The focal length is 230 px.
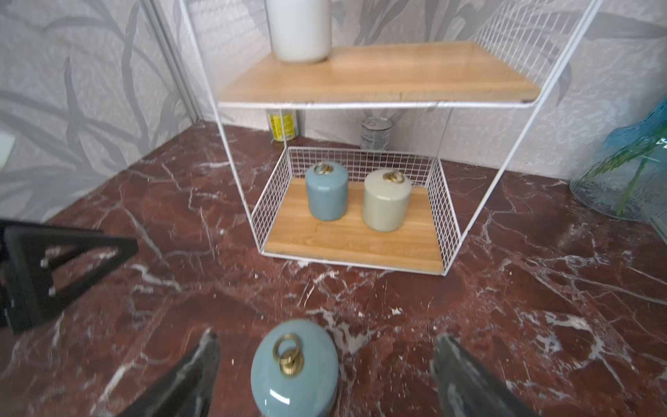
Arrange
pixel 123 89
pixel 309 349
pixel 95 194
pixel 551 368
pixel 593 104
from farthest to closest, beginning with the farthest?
pixel 123 89 → pixel 95 194 → pixel 593 104 → pixel 551 368 → pixel 309 349

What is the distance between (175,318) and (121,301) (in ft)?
0.32

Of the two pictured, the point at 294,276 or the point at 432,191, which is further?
the point at 432,191

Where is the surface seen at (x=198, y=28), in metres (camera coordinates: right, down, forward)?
(-0.340, -0.454, 0.625)

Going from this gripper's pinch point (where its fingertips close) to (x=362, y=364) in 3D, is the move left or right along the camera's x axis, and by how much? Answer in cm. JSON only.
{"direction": "right", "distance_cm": 4.5}

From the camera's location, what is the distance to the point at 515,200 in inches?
18.62

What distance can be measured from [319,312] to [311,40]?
1.076 feet

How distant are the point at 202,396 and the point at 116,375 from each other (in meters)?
0.33

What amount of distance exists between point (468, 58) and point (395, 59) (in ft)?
0.27

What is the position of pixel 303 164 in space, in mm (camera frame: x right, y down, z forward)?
(-55, -107, 584)

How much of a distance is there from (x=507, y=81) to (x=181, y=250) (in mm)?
502

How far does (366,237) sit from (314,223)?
0.10m

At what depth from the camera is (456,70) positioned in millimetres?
238

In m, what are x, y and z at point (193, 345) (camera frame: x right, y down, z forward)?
(-0.175, 0.168, 0.311)

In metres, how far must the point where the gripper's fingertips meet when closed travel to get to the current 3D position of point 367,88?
0.21

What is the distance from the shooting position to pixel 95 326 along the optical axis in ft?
1.09

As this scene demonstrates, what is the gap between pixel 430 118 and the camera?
0.57m

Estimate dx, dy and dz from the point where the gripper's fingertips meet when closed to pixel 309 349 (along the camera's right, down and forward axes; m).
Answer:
(-0.016, 0.071, 0.126)

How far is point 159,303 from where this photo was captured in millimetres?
353

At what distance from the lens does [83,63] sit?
53.1 cm

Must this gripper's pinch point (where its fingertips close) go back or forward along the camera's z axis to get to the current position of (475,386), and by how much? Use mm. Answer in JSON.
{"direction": "back", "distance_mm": 24}

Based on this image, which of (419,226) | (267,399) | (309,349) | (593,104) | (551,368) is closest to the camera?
(267,399)

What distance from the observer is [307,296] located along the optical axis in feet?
1.15

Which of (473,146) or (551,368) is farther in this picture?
(473,146)

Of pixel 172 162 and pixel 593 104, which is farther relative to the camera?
pixel 172 162

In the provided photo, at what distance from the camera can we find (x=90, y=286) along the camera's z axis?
0.20 metres

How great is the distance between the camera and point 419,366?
0.29 meters
